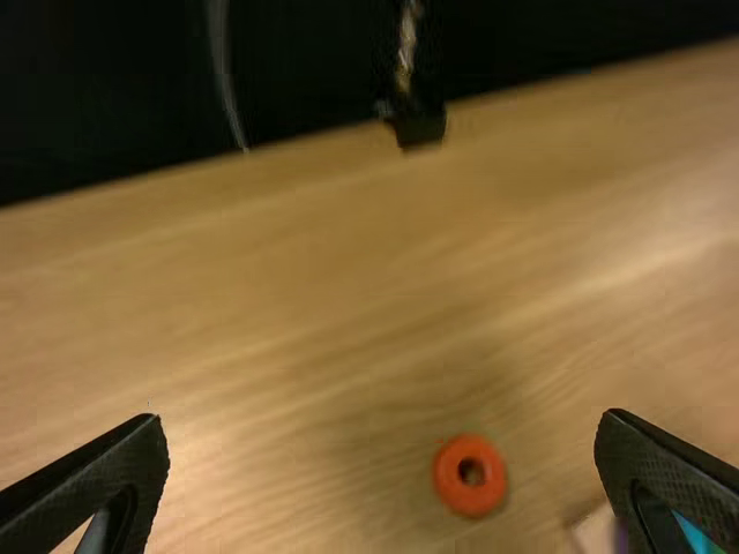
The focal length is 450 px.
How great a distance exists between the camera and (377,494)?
0.272 meters

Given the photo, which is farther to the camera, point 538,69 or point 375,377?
point 538,69

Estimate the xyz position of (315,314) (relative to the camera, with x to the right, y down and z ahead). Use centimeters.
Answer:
(-4.3, 2.9, 33.4)

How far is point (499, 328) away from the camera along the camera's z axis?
13.21 inches

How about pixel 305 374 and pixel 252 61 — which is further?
pixel 252 61

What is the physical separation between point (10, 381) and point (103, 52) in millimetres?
292

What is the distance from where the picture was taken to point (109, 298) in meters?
0.333

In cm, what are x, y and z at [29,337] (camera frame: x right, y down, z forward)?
(-24.2, 4.4, 31.4)

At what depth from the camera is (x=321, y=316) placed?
33.3cm

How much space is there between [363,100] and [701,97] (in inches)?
15.04

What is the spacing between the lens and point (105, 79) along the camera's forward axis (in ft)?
1.387

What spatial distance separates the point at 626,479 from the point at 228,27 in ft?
1.564

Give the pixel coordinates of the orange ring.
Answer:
[470, 476]

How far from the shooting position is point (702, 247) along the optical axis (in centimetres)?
38.7

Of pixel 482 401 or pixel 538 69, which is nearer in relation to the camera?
pixel 482 401

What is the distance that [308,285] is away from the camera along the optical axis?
0.347m

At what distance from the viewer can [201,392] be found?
299mm

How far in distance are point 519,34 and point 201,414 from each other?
558mm
